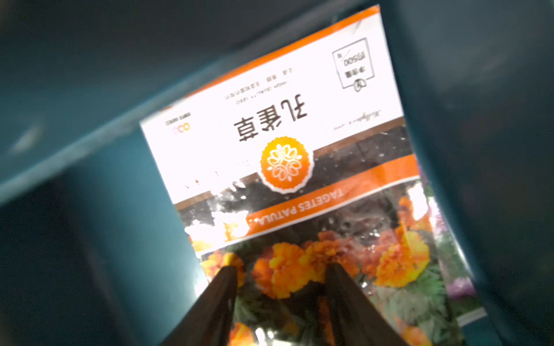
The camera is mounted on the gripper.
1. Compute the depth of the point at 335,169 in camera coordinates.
about 9.0 cm
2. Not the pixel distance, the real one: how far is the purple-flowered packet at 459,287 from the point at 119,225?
about 17.8 cm
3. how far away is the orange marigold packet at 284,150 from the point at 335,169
about 2.5 cm
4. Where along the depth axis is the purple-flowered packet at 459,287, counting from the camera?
about 9.6 cm
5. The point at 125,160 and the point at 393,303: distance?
about 15.1 cm
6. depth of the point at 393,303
about 9.3 cm
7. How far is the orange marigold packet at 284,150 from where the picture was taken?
about 9.1 cm
